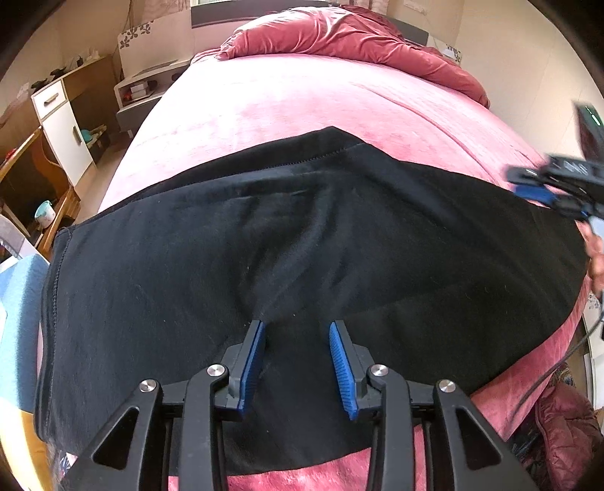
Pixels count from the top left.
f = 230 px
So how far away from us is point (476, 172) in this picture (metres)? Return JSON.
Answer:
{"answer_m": 0.29}
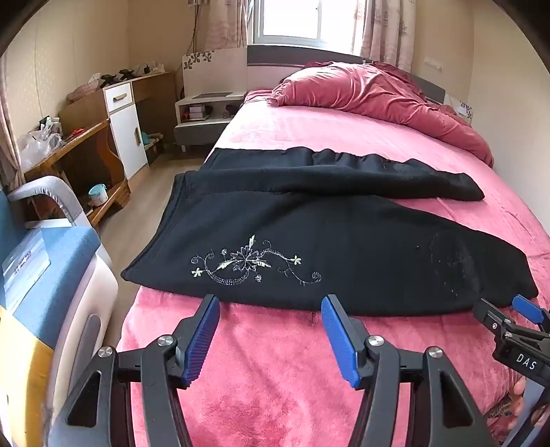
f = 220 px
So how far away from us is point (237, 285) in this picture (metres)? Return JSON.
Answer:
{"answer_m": 0.23}
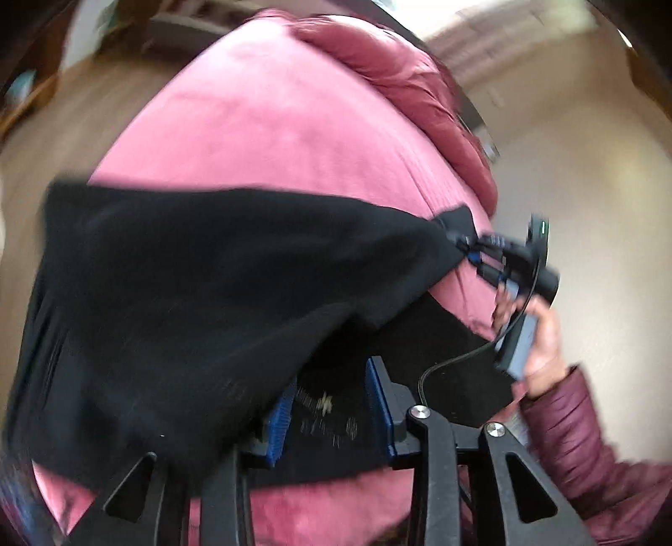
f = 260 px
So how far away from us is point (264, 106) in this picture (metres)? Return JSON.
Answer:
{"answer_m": 0.29}
